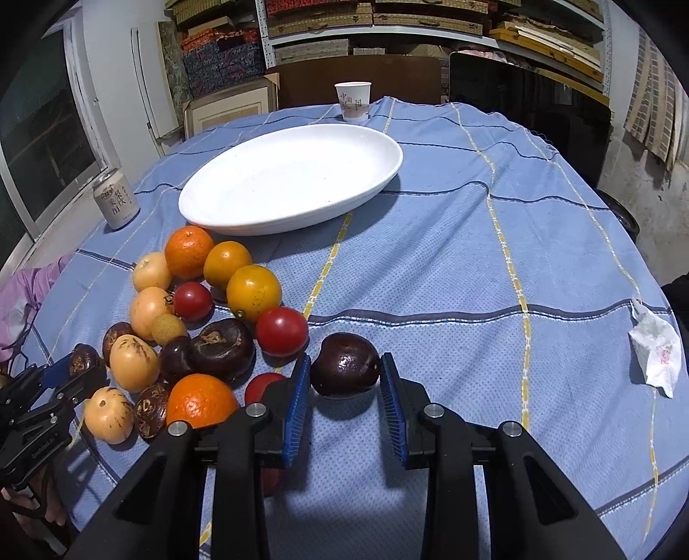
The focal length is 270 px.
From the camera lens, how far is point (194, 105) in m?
1.097

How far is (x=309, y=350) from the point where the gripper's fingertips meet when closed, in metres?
0.034

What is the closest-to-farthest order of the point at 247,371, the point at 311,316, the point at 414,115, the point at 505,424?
the point at 505,424 < the point at 247,371 < the point at 311,316 < the point at 414,115

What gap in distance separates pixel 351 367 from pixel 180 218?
0.980 feet

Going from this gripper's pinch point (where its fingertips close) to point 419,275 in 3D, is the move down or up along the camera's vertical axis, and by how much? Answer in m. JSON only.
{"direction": "up", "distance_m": 0.050}

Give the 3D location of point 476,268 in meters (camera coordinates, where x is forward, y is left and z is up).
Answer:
(0.188, -0.101, 0.020)

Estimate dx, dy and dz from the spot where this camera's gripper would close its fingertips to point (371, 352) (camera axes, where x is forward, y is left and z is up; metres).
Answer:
(-0.008, -0.011, 0.009)

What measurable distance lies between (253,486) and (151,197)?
47.9 cm

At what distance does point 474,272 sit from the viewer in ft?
0.609

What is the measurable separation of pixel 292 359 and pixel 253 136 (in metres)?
0.499

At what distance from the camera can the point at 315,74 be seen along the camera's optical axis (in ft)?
3.255

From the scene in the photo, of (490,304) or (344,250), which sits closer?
(490,304)

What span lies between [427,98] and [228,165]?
1185 mm

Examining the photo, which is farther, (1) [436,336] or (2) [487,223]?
(2) [487,223]

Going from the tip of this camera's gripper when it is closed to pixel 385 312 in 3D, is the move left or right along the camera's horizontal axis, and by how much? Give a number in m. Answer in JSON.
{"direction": "right", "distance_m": 0.024}

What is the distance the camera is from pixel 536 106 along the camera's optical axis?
5.047 ft

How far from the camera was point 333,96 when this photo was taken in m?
1.067

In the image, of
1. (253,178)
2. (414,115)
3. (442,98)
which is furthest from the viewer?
(442,98)

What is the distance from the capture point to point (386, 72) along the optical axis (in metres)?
0.943

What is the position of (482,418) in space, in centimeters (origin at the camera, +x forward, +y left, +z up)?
(11.8, -7.4, -6.7)

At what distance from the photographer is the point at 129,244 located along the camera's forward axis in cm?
26.6

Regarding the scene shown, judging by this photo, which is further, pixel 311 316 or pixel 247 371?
pixel 311 316

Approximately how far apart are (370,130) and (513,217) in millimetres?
209

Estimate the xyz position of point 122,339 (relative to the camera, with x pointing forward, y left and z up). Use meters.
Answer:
(0.130, 0.152, -0.031)

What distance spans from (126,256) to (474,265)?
384 mm

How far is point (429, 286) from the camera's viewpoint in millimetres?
182

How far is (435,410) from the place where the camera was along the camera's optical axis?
0.240ft
